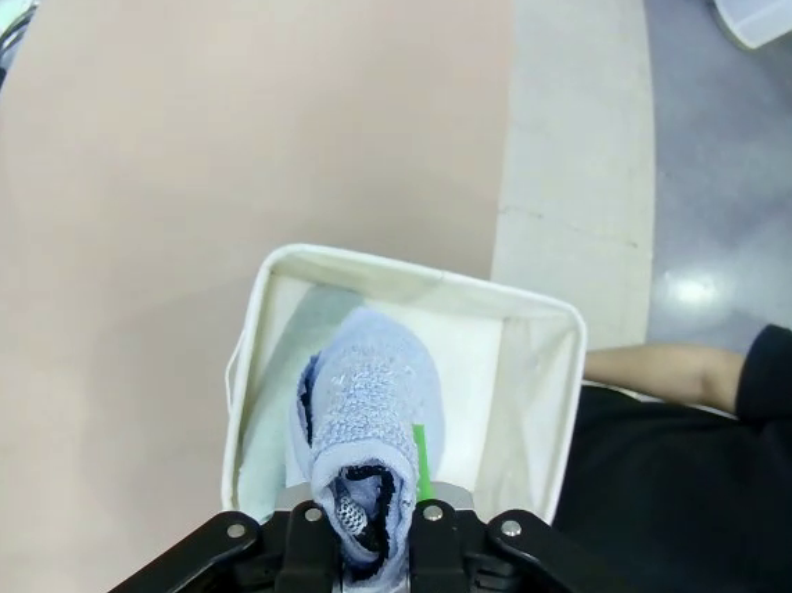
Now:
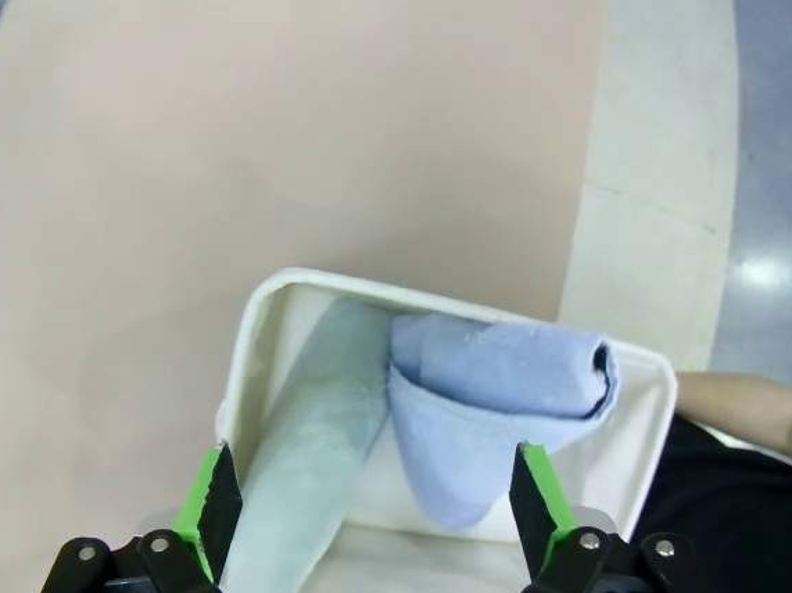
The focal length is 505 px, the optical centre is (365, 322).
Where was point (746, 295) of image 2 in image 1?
[672, 302]
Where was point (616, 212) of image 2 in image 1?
[542, 234]
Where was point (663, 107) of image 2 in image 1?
[582, 135]
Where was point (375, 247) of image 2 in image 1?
[340, 245]
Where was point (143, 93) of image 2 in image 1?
[148, 122]
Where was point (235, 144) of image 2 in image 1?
[225, 165]
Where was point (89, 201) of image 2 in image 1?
[102, 211]
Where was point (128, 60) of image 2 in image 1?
[134, 94]
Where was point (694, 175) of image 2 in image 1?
[614, 195]
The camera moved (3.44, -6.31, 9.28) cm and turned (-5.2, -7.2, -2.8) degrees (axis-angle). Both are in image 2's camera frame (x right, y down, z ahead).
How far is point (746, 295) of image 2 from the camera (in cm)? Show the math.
In image 1: (672, 302)
Lens distortion: too large to triangulate
Estimated depth: about 140.1 cm
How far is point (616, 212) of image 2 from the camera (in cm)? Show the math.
In image 1: (542, 234)
Lens distortion: too large to triangulate
Estimated depth: about 131.7 cm
